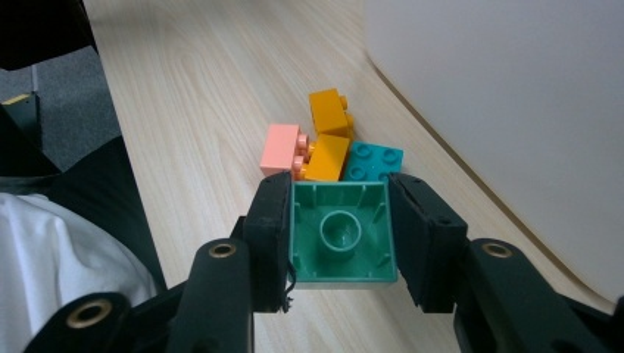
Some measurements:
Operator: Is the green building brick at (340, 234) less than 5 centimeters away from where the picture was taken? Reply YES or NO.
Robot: NO
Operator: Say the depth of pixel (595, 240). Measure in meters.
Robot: approximately 0.136 meters
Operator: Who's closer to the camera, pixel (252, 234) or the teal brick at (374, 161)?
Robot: pixel (252, 234)
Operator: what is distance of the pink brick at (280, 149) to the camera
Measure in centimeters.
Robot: approximately 19.0 centimeters
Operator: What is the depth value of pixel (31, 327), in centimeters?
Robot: approximately 19.1 centimeters
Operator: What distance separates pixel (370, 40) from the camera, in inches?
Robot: approximately 9.0 inches
